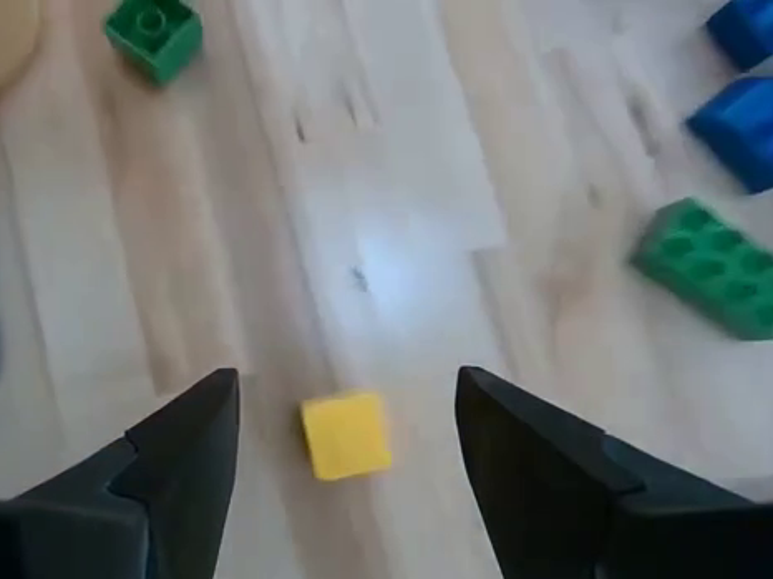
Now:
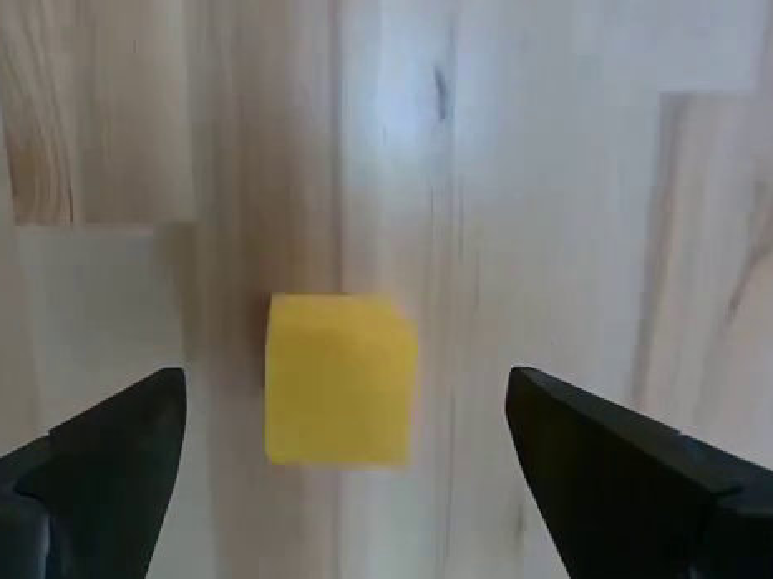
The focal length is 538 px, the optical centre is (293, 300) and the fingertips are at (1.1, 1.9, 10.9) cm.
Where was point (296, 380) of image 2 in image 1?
[323, 431]
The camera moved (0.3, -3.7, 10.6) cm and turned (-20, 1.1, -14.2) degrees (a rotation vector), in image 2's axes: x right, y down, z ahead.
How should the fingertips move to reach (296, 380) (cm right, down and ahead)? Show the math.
Match in image 1: (323, 431)
Lens distortion: small
Without the rotation = (323, 431) rotated by (20, -1.1, 14.2) degrees = (303, 244)
Shift in y = 244 − 380 = -136 px
Pixels from centre = 244 − 300 = -56 px
Depth = (focal length × move down − pixels from centre × move ahead) / shift = (538 × (-3.7) − (-56) × 10.6) / (-136) = (-1990.6 − (-593.6)) / (-136) = -1397 / (-136) = 10.3 cm
Right of the camera = (x − centre x) × depth / focal length = (296 − 293) × 10.3 / 538 = 0.1 cm
Down from the camera = (y − centre y) × depth / focal length = (380 − 300) × 10.3 / 538 = 1.5 cm
From the fingertips = (right, down, depth) − fingertips = (0.1, 1.5, 10.3) − (1.1, 1.9, 10.9) = (-1.0, -0.4, -0.6) cm
Would the fingertips close on that exact spot? yes
